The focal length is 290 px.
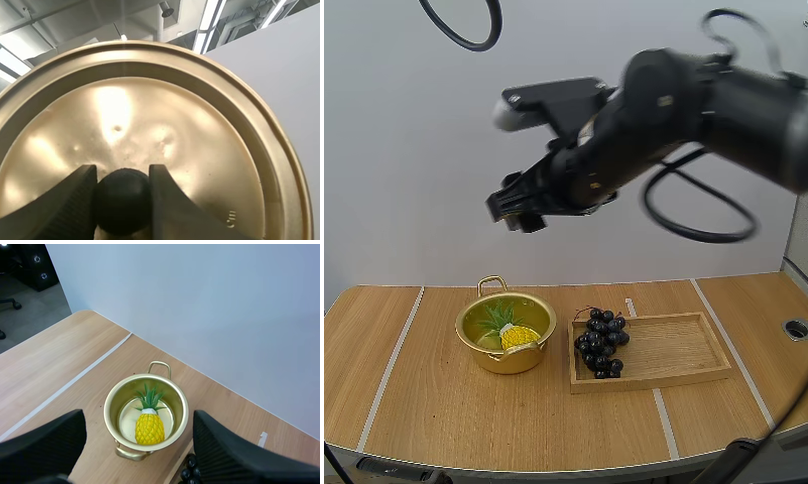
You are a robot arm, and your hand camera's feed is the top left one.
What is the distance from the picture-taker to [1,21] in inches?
67.63

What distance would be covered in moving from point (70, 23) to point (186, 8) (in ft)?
3.341

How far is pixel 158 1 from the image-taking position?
202.1 cm

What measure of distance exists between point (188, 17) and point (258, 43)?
226.5 centimetres

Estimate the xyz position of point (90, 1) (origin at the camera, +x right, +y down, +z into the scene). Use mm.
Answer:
(-450, -779, 1811)

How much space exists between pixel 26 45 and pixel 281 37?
1998 mm

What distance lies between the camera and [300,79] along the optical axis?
0.370 m

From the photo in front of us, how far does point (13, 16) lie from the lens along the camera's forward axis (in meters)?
1.713

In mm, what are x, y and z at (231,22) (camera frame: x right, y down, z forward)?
(745, -1018, 2923)

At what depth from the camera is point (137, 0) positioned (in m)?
1.940

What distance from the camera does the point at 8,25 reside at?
1.765m

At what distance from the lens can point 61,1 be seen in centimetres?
173.4

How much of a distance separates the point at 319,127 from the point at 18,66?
141.4 centimetres

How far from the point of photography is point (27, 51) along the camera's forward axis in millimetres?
2055

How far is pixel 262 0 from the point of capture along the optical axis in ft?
8.816

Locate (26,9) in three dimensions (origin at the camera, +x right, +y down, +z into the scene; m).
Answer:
(-0.826, -0.680, 1.694)
